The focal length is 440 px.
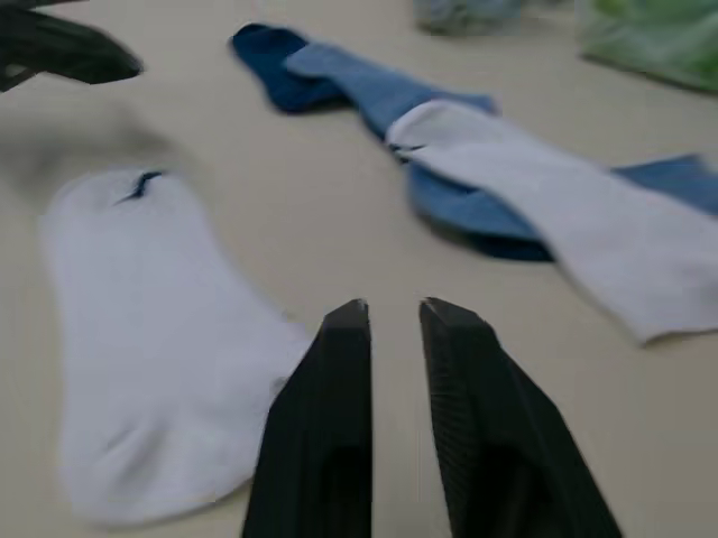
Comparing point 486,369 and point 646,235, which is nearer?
point 486,369

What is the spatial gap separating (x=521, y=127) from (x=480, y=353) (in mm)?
293

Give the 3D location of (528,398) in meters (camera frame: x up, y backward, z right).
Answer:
(-0.020, -0.066, 0.026)

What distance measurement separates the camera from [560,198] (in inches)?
9.20

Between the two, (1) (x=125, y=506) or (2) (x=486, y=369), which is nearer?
(2) (x=486, y=369)

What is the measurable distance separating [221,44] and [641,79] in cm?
39.7

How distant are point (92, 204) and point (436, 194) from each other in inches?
7.58

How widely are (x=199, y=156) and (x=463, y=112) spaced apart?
6.93 inches

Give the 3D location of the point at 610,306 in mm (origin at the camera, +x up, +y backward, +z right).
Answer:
(-17, -198, 116)

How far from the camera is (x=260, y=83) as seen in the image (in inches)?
14.21

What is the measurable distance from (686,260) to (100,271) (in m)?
0.29

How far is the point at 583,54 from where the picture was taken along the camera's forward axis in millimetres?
433

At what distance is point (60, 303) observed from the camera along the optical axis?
0.641 ft

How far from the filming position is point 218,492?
0.462 ft

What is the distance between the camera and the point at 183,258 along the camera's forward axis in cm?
21.4

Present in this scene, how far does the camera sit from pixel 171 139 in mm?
295

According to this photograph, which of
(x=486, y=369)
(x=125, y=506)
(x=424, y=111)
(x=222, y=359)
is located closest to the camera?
(x=486, y=369)

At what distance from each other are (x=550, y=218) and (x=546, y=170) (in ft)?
0.14

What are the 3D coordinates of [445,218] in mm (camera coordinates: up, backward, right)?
(26, -222, 45)

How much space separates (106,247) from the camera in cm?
22.0

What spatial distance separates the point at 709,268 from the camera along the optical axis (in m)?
0.21

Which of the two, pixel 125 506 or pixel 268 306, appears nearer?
pixel 125 506

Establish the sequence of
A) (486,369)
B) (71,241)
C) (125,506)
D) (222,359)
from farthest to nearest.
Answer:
(71,241) → (222,359) → (125,506) → (486,369)
